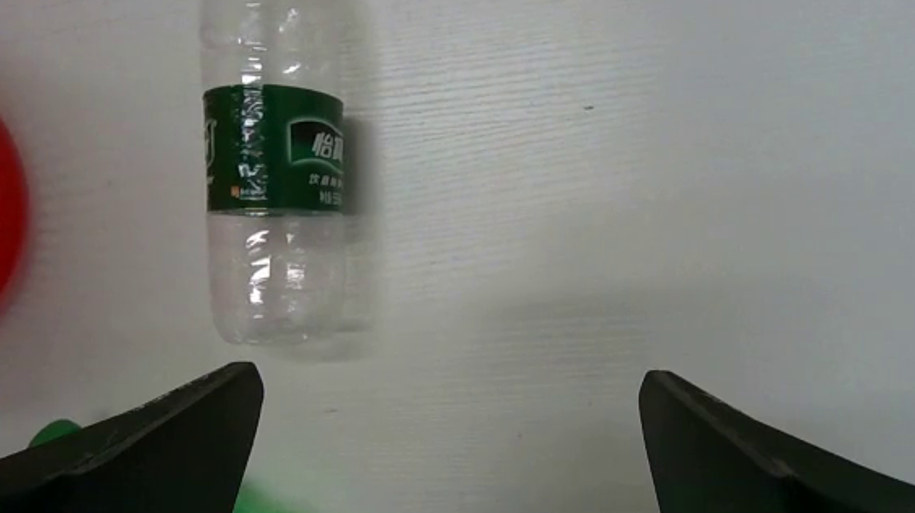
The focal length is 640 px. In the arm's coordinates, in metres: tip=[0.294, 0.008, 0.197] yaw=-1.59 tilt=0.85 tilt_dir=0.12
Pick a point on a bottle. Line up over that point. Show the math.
Bottle: pixel (270, 36)
Spot straight below the gripper: (518, 330)
Offset right in the picture ~ -0.116 m
Offset up in the picture ~ 0.141 m
Picture right, in the arm's axes = (cos(yaw), sin(yaw)) = (cos(-1.59), sin(-1.59)) = (-0.019, -1.000)
Picture up, in the arm's axes = (-sin(yaw), cos(yaw)) = (1.000, -0.019)
Move = offset right * picture right + offset up * picture up = -0.116 * (-0.019, -1.000) + 0.141 * (1.000, -0.019) = (0.143, 0.113) m
New position = tip + move = (0.294, 0.008) + (0.143, 0.113) = (0.437, 0.121) m
Length of the move = sqrt(0.143**2 + 0.113**2) = 0.182 m
Lined up before the move (within 0.02 m)? 0.182 >= 0.02, so no
